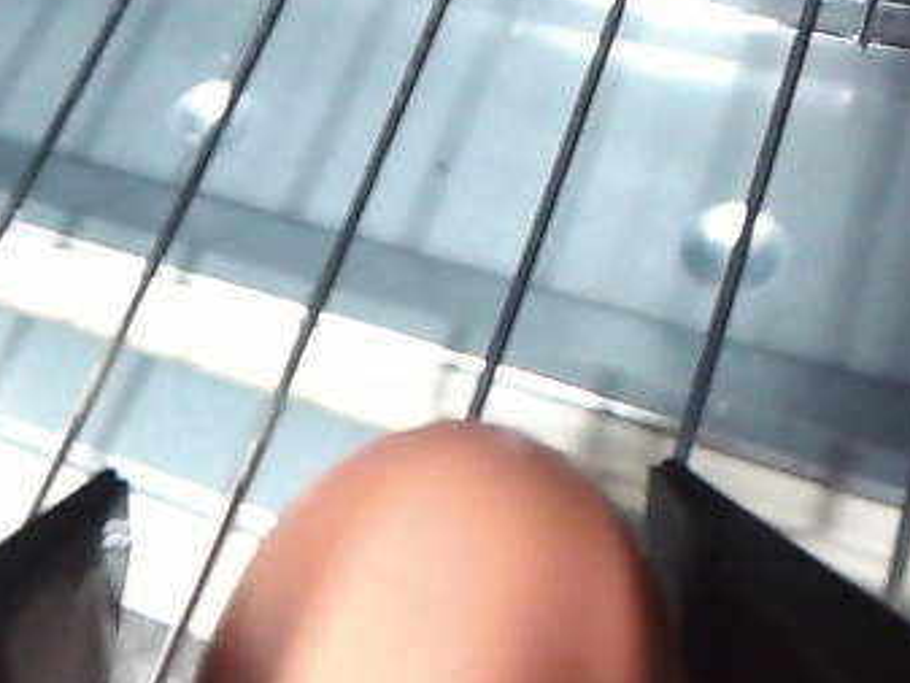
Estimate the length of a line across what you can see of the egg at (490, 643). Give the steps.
True size ≈ 3.8 cm
Edges: (211, 643), (673, 643)
Apparent size = 673 - 211 = 462 px
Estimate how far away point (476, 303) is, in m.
0.20
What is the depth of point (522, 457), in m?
0.11
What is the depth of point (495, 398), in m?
0.17
